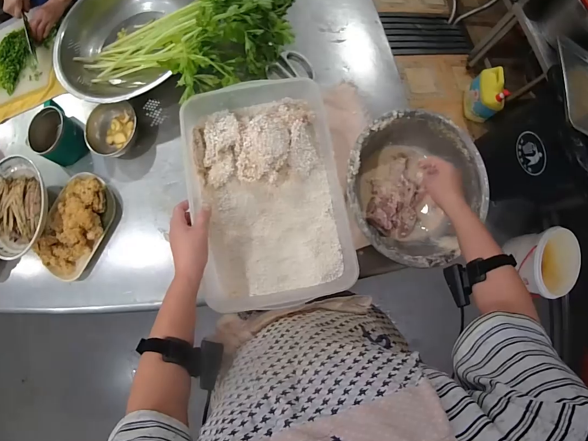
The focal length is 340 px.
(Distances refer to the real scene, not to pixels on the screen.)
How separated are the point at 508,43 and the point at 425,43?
53.4cm

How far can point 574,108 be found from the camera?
856mm

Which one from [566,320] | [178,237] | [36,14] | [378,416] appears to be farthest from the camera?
[566,320]

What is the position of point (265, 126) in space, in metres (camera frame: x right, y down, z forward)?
(-0.046, -0.151, 0.527)

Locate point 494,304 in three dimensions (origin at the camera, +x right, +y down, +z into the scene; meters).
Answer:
(0.273, 0.124, 0.396)

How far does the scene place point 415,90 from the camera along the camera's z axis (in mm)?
1497

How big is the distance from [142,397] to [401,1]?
2046 millimetres

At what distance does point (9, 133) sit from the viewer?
1.934 ft

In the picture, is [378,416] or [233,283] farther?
[233,283]

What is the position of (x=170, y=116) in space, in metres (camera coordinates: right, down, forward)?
(-0.253, -0.206, 0.634)

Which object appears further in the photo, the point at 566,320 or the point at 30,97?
the point at 566,320

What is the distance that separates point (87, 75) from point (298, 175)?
20.56 inches

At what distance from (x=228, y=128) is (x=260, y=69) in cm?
16.4

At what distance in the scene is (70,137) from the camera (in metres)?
0.567

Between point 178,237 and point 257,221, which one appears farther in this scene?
point 257,221

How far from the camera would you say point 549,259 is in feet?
3.708

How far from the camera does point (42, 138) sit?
1.713 ft

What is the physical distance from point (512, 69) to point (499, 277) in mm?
1773

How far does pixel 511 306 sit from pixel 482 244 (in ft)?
0.356

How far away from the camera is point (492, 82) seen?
4.066 ft

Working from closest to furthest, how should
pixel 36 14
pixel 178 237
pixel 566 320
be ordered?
pixel 178 237 < pixel 36 14 < pixel 566 320

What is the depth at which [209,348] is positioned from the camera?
433mm

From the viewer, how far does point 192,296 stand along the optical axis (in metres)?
0.453
